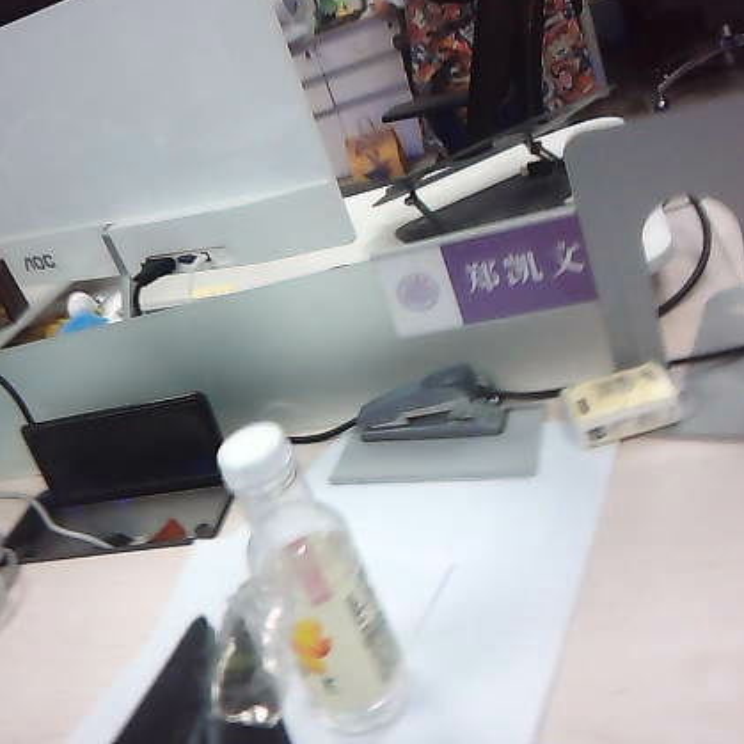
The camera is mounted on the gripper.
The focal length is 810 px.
[request] What advance is still needed to bring the fingertips level with the bottle at <309, 604> in inches? Just the number.
[reply] 9.4
[request] teleop check: sideways distance from claw to the bottle at <309, 604> in inches?
[reply] right by 0.5
